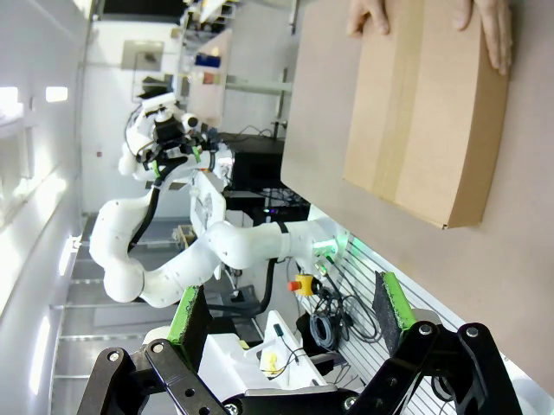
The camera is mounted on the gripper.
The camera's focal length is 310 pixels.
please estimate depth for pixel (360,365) 89.9cm
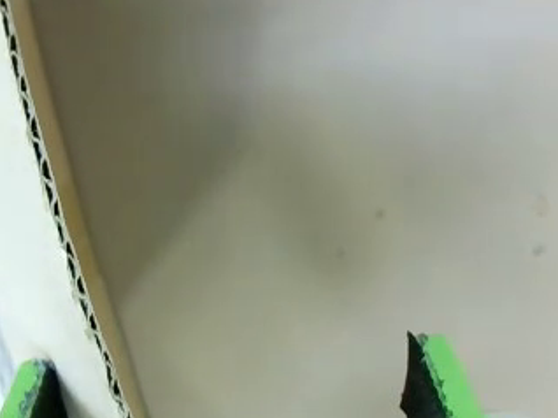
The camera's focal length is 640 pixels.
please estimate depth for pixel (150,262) 30.4cm
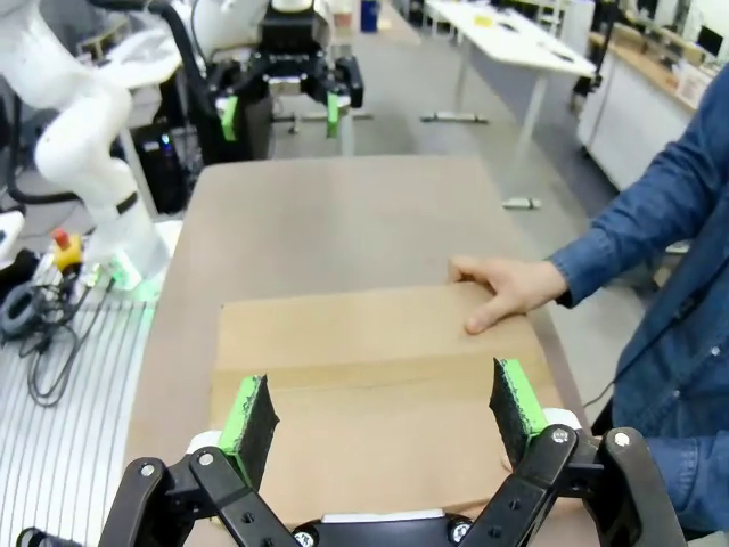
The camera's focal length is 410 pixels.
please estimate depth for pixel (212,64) 36.5cm
